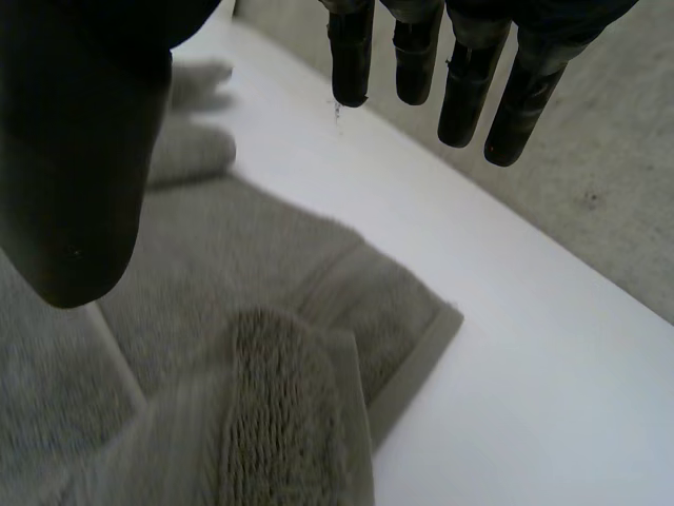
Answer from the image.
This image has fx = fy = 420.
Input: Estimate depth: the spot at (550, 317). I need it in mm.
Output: 470 mm
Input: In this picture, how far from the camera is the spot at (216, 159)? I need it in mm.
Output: 441 mm
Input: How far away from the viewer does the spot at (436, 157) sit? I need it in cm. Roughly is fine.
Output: 65 cm
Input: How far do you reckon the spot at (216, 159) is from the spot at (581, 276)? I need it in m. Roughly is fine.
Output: 0.48 m
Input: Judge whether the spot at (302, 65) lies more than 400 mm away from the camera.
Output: yes
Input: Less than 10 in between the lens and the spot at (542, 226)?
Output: no
